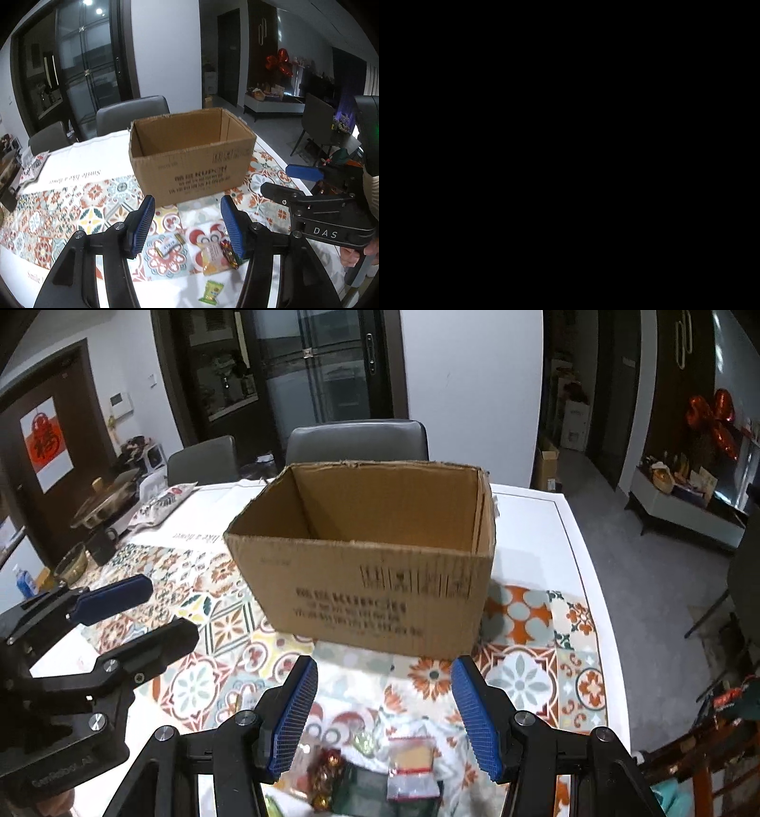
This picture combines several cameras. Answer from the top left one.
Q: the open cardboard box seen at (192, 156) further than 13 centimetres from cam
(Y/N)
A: Y.
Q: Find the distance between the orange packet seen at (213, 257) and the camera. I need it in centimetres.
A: 20.4
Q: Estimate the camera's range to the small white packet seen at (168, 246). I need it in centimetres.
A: 23.7
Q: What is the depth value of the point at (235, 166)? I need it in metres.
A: 0.283
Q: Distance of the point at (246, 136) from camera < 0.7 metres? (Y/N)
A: Y.
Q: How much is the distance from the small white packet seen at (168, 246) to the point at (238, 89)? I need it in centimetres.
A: 286.0
